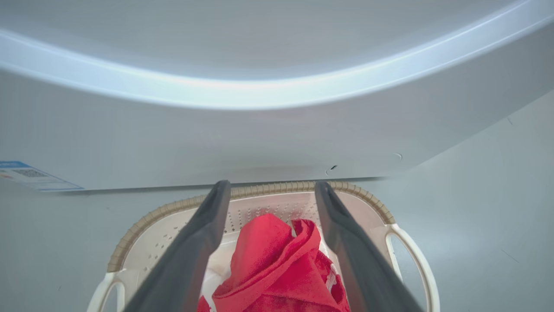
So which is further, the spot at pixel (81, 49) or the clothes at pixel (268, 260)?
the clothes at pixel (268, 260)
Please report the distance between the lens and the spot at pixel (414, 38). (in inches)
around 5.0 in
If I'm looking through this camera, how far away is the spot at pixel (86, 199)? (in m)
around 0.310 m
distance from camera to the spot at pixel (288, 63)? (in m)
around 0.143 m
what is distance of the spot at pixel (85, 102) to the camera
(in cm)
around 14.0 cm
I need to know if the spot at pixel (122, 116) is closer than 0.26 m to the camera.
yes
